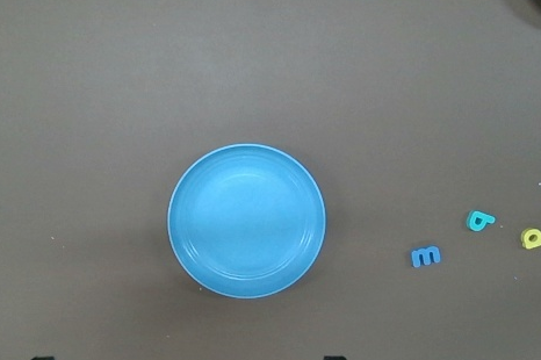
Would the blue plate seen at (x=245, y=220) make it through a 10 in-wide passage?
Yes
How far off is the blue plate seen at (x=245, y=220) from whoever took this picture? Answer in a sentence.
In camera coordinates, the blue plate seen at (x=245, y=220) has a depth of 58.4 cm.
